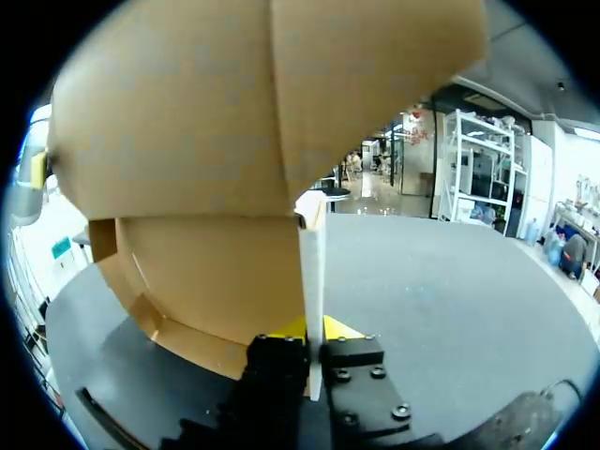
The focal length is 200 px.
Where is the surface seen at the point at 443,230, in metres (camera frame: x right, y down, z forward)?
(0.336, -0.028, 0.427)

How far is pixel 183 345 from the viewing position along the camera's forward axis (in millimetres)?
146

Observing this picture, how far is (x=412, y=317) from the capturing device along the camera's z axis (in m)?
0.188

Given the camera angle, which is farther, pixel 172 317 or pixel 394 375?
pixel 172 317

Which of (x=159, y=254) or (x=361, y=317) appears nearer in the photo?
(x=159, y=254)

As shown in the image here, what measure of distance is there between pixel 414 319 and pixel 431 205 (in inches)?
135.01

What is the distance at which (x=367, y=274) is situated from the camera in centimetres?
27.2

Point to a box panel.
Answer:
(188,141)

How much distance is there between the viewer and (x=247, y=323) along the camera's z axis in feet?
0.441

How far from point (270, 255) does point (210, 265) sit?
47 mm

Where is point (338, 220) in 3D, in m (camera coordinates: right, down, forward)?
(0.064, -0.052, 0.499)

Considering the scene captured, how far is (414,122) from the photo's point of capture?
8.010 ft

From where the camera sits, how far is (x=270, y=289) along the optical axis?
11.2cm

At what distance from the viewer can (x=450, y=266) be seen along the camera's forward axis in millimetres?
273

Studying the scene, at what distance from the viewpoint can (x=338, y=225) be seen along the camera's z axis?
46.4cm

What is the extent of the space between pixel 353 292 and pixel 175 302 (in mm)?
202

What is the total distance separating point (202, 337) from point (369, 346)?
16.8cm
